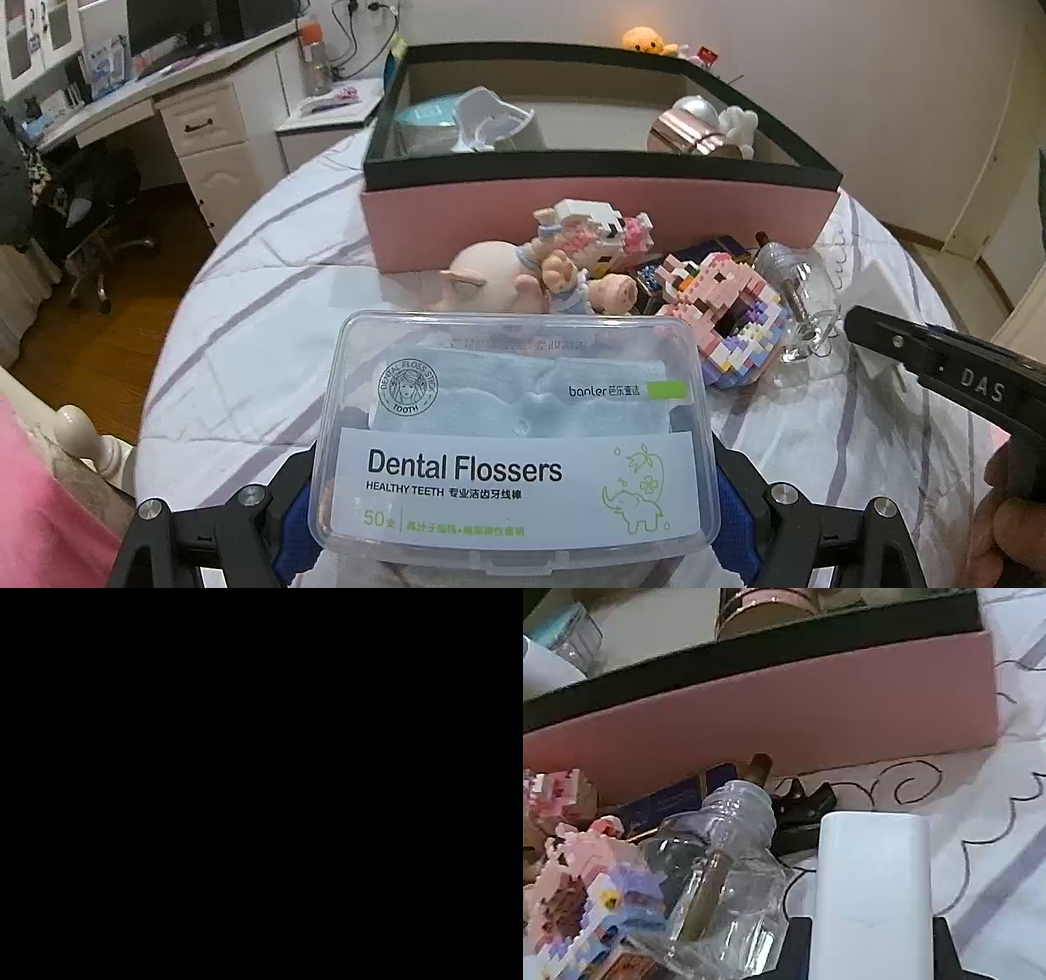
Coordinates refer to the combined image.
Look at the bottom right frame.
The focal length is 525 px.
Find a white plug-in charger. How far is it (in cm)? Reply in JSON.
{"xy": [874, 892], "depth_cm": 9.9}
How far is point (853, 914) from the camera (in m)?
0.097
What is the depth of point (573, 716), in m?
0.167
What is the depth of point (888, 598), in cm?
20.8
